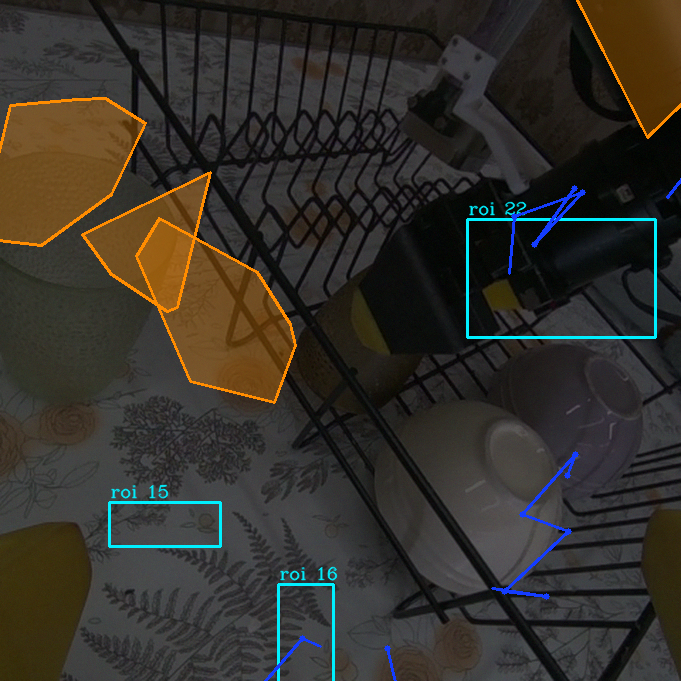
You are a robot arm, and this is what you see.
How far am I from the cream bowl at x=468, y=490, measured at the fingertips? 8.1 inches
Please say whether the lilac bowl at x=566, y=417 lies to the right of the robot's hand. yes
